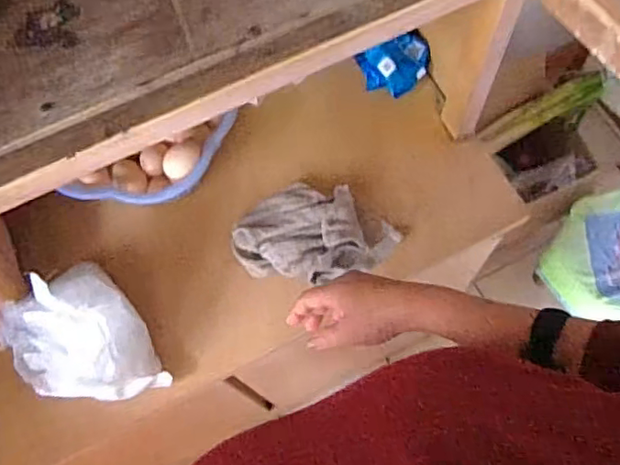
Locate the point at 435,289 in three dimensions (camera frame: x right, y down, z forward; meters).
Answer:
(0.111, 0.051, 0.507)

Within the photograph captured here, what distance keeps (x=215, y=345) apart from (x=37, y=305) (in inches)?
8.38

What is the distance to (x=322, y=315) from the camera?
1.985 feet

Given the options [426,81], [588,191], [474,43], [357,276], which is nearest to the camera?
[357,276]

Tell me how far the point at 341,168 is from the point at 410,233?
144mm

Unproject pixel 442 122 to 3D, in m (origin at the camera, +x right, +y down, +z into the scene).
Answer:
(0.192, -0.159, 0.825)

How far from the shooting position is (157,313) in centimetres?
75.8

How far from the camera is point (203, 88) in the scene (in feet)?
1.654

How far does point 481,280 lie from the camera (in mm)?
1496

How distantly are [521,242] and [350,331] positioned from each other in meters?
1.049

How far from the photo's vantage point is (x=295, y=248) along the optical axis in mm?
744

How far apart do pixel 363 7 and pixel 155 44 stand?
0.191 metres

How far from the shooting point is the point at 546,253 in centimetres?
138.5

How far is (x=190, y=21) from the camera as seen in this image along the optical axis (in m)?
0.523

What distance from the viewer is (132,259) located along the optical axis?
0.787 meters

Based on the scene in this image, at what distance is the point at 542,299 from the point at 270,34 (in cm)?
117.8

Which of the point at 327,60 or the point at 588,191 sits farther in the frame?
the point at 588,191

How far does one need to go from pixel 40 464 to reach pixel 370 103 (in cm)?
64.7

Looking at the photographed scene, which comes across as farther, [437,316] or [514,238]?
[514,238]

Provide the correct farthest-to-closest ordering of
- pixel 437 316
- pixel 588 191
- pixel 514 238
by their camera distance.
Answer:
1. pixel 514 238
2. pixel 588 191
3. pixel 437 316

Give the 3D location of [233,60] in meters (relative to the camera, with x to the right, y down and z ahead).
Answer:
(-0.067, -0.152, 0.507)

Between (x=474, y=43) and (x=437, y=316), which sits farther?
(x=474, y=43)

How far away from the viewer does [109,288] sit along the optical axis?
720 mm
